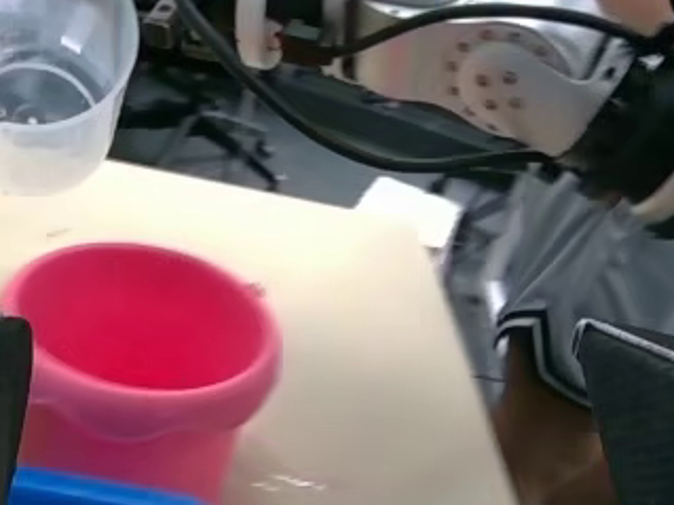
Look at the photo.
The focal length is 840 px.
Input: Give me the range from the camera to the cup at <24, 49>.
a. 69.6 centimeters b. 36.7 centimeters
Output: b.
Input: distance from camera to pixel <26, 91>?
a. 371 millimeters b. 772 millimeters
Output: a.
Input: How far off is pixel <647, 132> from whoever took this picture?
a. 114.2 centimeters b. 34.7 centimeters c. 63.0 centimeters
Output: b.
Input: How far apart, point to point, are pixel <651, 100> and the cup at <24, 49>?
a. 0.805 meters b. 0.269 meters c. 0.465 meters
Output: b.
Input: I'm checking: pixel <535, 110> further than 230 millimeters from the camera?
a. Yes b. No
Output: a.
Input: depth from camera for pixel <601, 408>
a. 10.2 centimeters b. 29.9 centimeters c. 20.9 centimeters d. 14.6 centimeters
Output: a.
